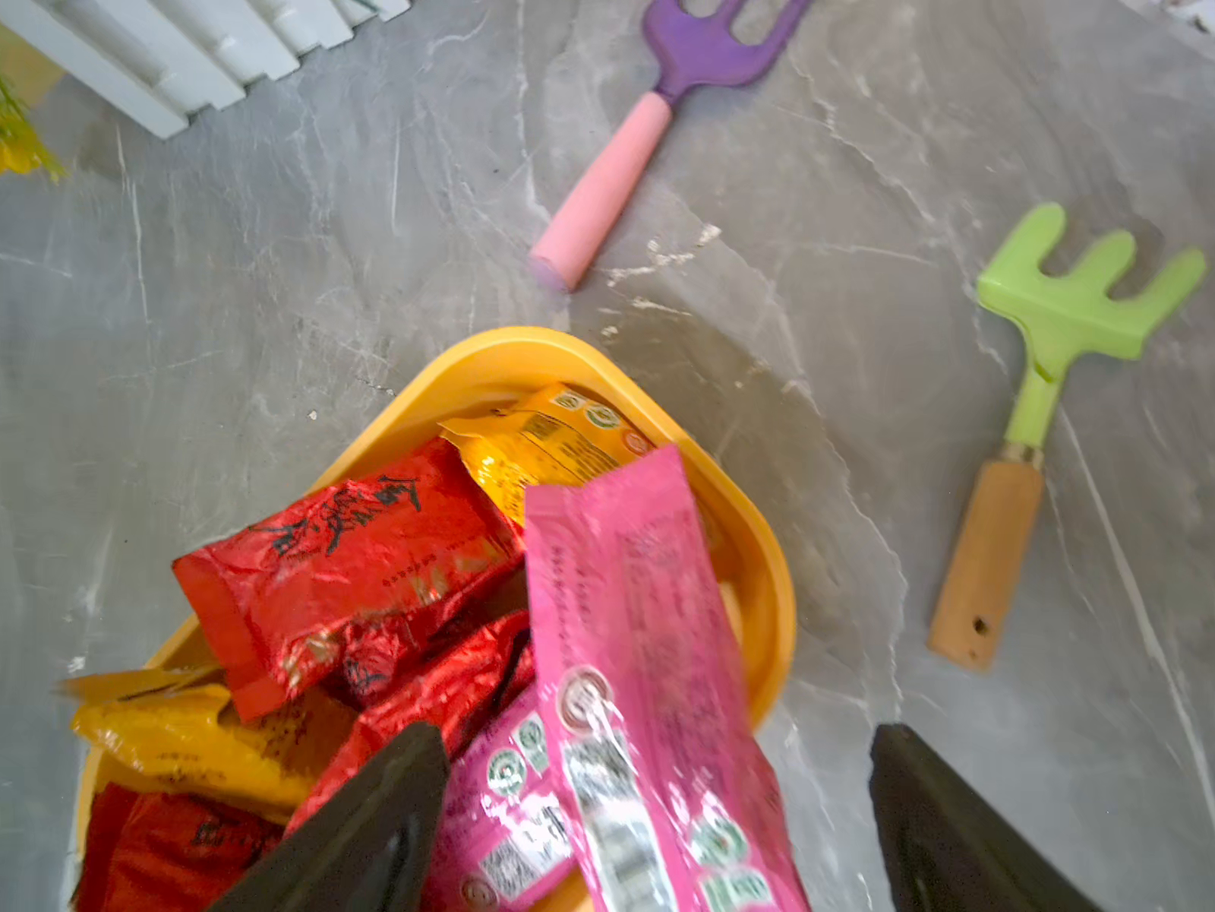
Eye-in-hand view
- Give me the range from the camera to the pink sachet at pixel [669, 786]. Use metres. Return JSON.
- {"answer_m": 0.124}
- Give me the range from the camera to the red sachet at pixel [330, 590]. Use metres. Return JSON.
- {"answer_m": 0.163}
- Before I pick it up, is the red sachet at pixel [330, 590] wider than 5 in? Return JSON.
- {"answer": false}
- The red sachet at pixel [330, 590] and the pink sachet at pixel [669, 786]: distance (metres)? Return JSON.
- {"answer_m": 0.119}
